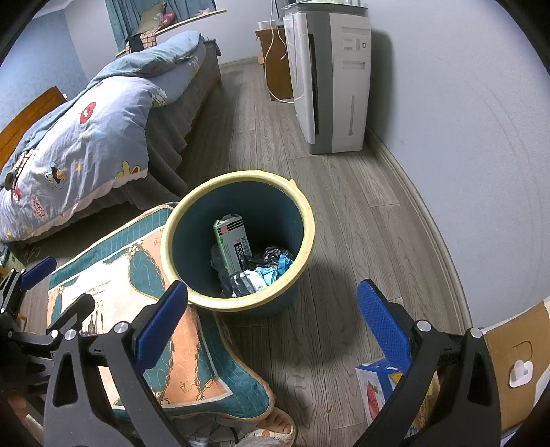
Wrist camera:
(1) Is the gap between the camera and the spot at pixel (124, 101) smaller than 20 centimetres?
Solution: no
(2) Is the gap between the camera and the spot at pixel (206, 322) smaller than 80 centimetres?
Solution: yes
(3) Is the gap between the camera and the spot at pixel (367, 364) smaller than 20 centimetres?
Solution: no
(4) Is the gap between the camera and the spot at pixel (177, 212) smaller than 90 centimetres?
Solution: yes
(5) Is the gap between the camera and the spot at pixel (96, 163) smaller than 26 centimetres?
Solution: no
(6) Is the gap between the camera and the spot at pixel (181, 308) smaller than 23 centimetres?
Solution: yes
